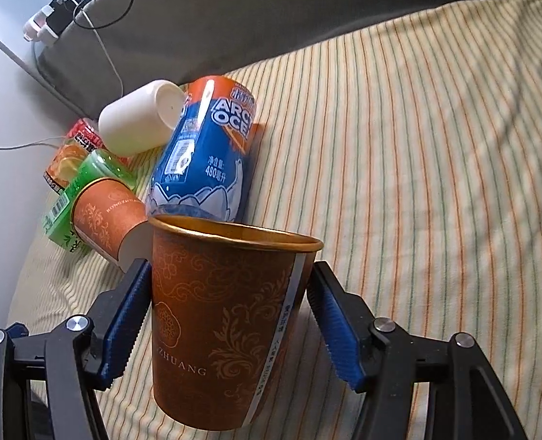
**Is the orange paper cup at (x=225, y=328) at a shallower depth than the spot at pixel (x=454, y=156)?**
Yes

**Distance between the blue Arctic Ocean bottle at (x=206, y=155) and the white cup at (x=141, y=116) please**
About 5.5 inches

**Checking: how far is the white cup at (x=141, y=116) from my camera right now?**
About 10.7 inches

**If I'm looking through this camera, how far away is the blue Arctic Ocean bottle at (x=206, y=155)?**
About 7.4 inches

**what depth is the spot at pixel (x=294, y=421) at**
About 5.2 inches

